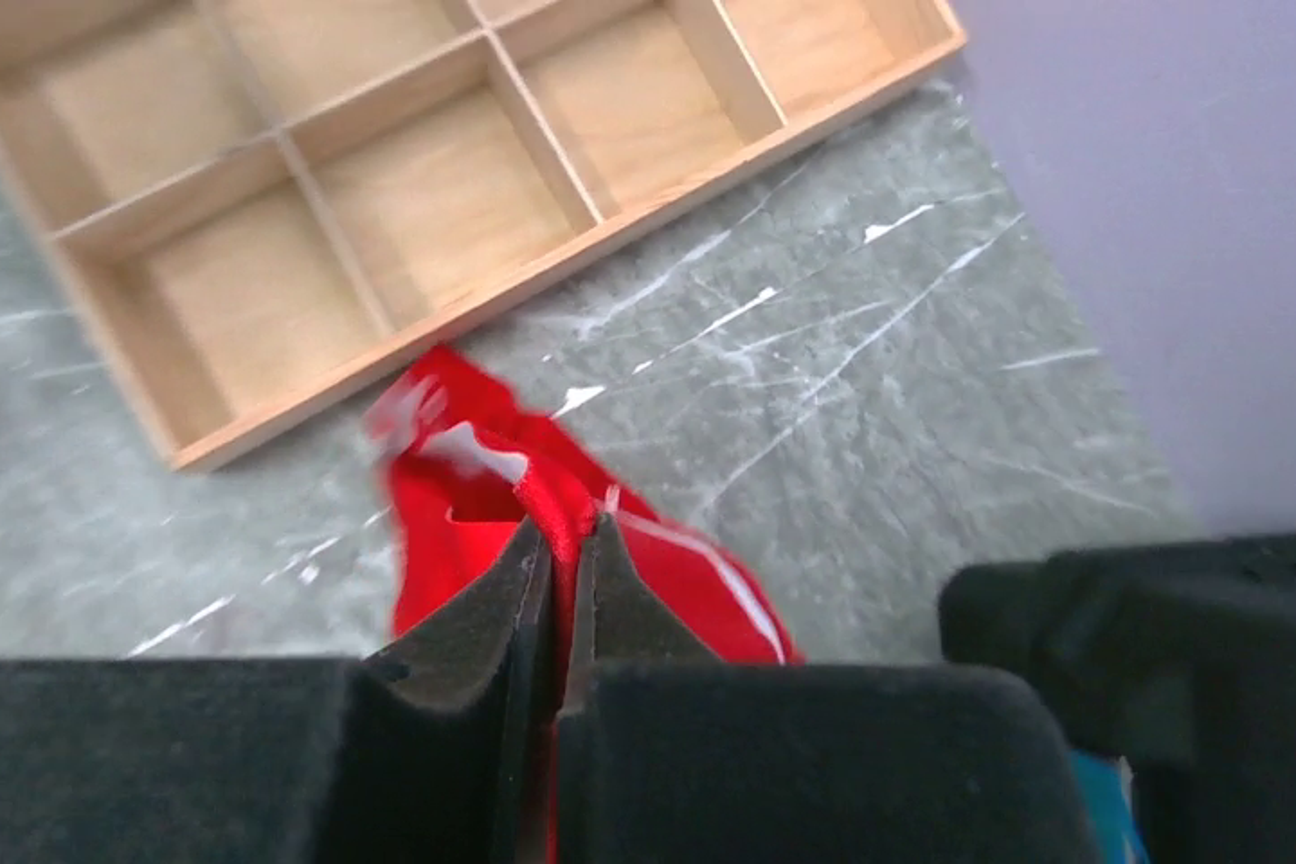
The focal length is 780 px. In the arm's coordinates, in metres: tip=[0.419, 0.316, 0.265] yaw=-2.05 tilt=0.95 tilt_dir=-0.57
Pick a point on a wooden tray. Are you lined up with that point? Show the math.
Wooden tray: pixel (468, 170)
Spot straight below the gripper: (530, 503)
Error right in the picture ≈ -0.034 m
Error up in the picture ≈ 0.174 m
Picture right, in the arm's axes = (cos(yaw), sin(yaw)) = (cos(-2.05), sin(-2.05)) = (-0.461, -0.887)
Picture up, in the arm's axes = (-sin(yaw), cos(yaw)) = (0.887, -0.461)
Move = error right × picture right + error up × picture up = -0.034 × (-0.461, -0.887) + 0.174 × (0.887, -0.461) = (0.170, -0.050) m
Goal = tip + move = (0.419, 0.316) + (0.170, -0.050) = (0.589, 0.266) m
Length of the move = √(0.170² + (-0.050)²) = 0.177 m
Lined up (within 0.02 m)? 0.177 ≥ 0.02, so no
